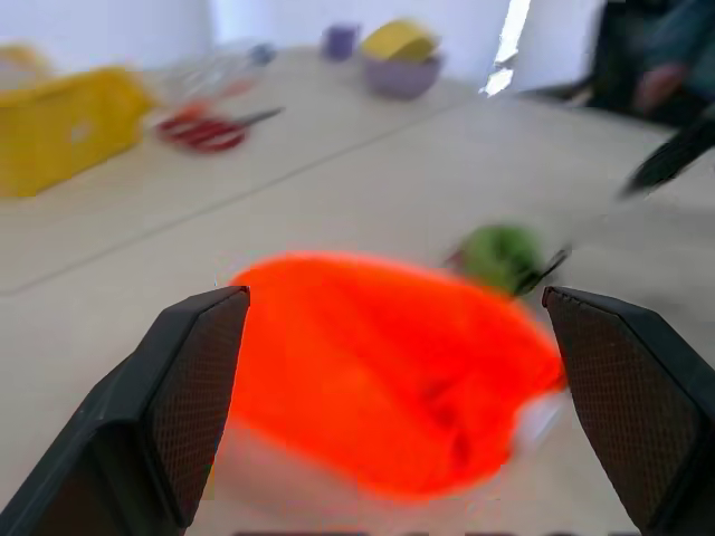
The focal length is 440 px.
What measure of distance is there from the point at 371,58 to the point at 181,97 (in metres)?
0.260

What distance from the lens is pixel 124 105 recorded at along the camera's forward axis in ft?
1.350

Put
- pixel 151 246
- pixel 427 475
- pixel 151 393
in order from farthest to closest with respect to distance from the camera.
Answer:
pixel 151 246 → pixel 427 475 → pixel 151 393

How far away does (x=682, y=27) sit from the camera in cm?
82.1

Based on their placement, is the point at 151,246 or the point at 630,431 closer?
the point at 630,431

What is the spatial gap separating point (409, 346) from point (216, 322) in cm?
14.9

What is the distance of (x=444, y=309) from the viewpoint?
8.73 inches

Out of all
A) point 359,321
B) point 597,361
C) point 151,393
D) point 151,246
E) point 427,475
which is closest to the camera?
point 151,393

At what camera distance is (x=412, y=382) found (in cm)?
20.5

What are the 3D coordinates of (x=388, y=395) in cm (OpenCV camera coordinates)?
(1.3, 5.5, 19.5)

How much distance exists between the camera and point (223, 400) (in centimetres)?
8.6

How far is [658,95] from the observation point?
2.775ft

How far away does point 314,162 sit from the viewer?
0.445 m

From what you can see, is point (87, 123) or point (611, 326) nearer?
point (611, 326)

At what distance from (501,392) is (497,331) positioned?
1.18 inches

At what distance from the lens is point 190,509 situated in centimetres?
7.0

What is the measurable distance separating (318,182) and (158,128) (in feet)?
0.655

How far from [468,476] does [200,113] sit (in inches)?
19.35

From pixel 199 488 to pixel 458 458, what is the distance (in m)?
0.124

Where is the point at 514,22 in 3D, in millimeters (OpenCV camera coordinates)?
(340, -541, 946)

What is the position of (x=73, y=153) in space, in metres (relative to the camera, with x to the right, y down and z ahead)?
(-0.245, -0.102, 0.375)

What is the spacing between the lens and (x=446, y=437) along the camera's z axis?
18.0 cm

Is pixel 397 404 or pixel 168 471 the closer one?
pixel 168 471
